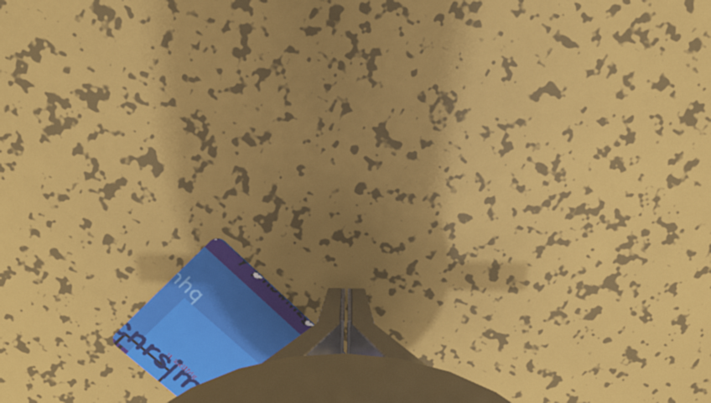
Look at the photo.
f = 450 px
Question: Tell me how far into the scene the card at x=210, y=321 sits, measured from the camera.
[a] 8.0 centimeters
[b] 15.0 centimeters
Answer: [b] 15.0 centimeters

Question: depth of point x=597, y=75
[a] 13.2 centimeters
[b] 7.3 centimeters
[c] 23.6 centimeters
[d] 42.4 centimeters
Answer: [a] 13.2 centimeters

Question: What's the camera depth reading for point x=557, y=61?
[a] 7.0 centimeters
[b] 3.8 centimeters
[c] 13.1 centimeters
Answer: [c] 13.1 centimeters

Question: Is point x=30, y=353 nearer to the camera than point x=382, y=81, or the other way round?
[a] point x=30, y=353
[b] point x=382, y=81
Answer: [b] point x=382, y=81

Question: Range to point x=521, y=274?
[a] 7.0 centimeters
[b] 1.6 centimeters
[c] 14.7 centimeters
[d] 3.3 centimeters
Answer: [c] 14.7 centimeters

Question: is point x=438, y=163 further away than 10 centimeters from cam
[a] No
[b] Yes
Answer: [b] Yes

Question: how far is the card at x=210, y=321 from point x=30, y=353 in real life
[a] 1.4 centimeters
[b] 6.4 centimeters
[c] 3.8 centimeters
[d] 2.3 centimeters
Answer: [b] 6.4 centimeters

